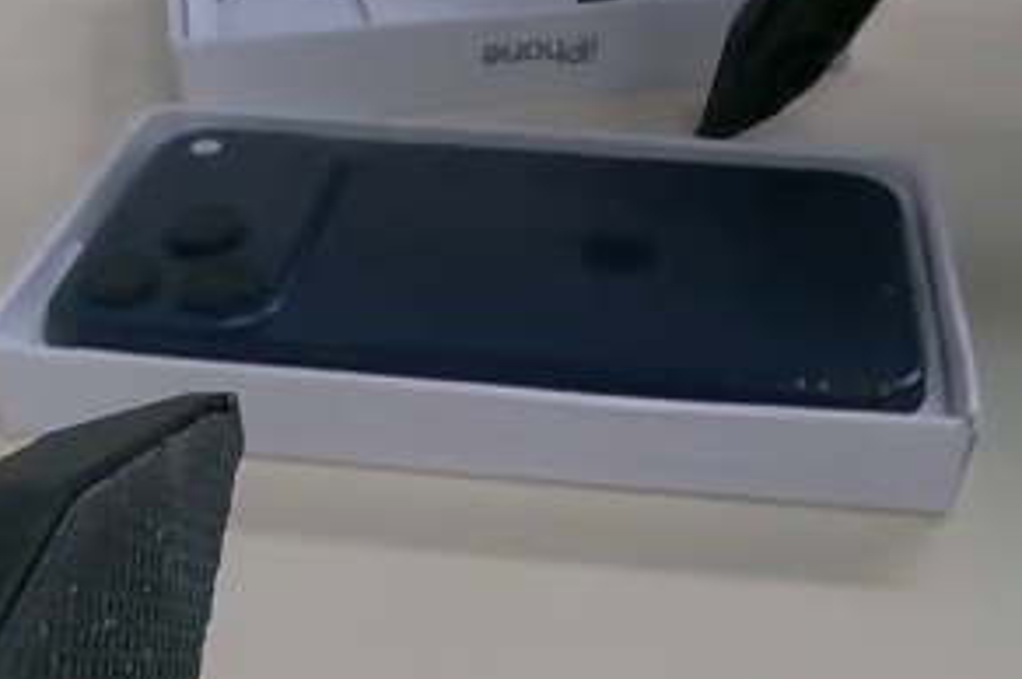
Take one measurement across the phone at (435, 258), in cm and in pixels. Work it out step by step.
Real size ≈ 14.8 cm
Endpoints: (100, 230), (923, 299)
Size in pixels = √((923 − 100)² + (299 − 230)²) = 826 px
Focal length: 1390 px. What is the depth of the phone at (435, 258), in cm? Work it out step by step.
Distance from the camera = focal length × real size / size in pixels = 1390 × 14.8 / 826 = 24.9 cm
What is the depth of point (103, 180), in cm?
26.5
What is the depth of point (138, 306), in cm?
23.3
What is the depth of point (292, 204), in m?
0.26
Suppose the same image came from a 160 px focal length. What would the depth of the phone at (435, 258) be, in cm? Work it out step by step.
Distance from the camera = focal length × real size / size in pixels = 160 × 14.8 / 826 = 2.9 cm
